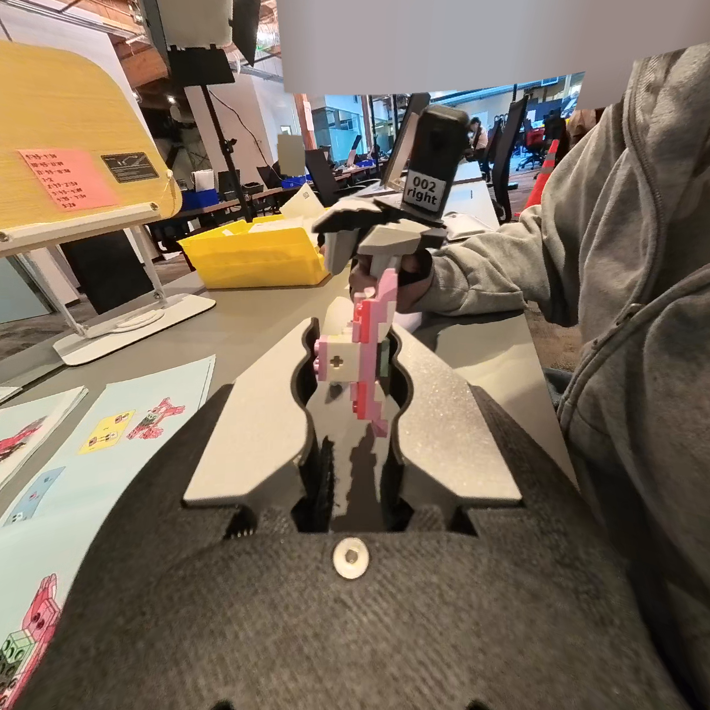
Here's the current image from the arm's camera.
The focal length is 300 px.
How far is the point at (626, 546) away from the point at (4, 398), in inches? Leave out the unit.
23.9
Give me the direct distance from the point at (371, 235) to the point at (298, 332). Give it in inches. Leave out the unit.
4.2
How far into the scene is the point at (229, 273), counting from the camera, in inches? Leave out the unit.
23.0
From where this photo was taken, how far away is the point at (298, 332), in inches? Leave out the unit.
4.8
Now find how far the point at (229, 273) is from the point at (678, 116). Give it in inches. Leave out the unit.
23.6
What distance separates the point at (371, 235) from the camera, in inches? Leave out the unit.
7.7
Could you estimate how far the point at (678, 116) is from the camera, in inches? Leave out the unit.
6.1
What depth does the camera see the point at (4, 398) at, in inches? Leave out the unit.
14.2
